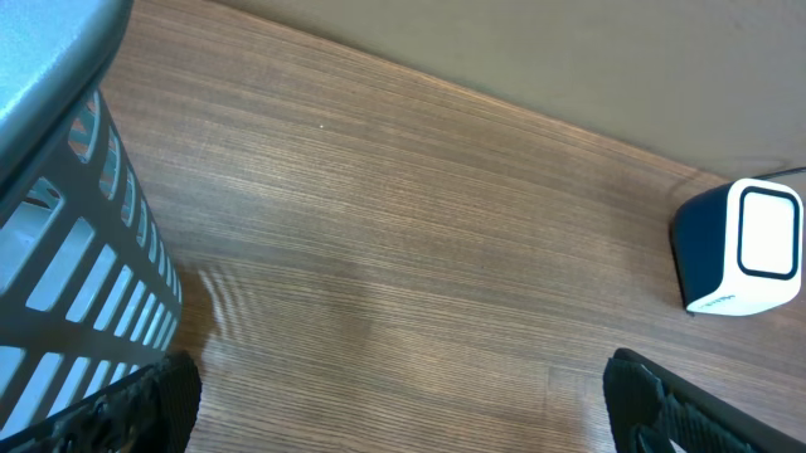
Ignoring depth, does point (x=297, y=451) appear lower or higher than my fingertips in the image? Lower.
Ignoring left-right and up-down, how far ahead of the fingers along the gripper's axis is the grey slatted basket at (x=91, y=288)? 1.9 inches.
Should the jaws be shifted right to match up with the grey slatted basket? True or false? False.
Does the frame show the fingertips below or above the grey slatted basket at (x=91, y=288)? Below.
